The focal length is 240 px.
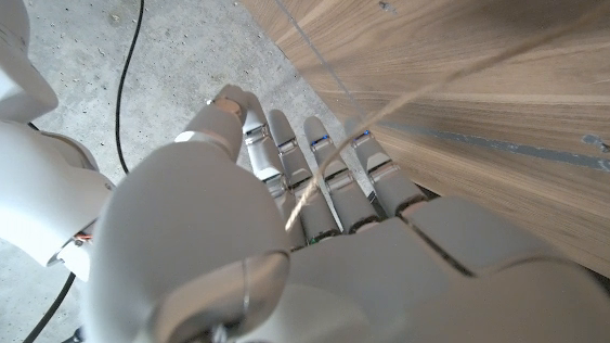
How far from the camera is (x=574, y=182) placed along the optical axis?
0.285 metres

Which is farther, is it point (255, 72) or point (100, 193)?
point (255, 72)

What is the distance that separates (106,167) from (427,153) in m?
0.831

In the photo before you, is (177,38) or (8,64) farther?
(177,38)

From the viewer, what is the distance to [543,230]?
40.8 cm

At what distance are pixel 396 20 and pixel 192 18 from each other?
573 millimetres

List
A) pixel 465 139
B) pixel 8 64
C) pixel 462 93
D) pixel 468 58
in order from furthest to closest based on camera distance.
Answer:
pixel 465 139, pixel 462 93, pixel 468 58, pixel 8 64

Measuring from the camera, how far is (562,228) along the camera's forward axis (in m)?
0.366

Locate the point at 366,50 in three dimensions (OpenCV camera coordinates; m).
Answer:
(0.097, -0.175, 0.393)

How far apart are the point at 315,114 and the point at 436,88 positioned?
50.5 cm

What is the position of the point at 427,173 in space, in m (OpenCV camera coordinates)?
(0.294, 0.005, 0.594)

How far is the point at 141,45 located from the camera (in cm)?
62.2

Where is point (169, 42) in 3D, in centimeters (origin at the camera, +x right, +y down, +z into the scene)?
(-36.2, -31.3, 64.0)

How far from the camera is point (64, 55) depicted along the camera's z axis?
577 millimetres

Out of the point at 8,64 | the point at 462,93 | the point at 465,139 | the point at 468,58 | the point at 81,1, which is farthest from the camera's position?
the point at 81,1

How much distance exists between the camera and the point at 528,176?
33.5 centimetres

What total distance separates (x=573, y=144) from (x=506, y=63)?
10.4 cm

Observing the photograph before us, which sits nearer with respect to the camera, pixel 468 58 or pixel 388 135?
pixel 468 58

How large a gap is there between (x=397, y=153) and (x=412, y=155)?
0.070 metres

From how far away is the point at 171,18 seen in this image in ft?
2.063

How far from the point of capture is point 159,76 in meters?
0.651

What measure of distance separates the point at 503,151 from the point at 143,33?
2.617 feet

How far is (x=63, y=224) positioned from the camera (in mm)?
174
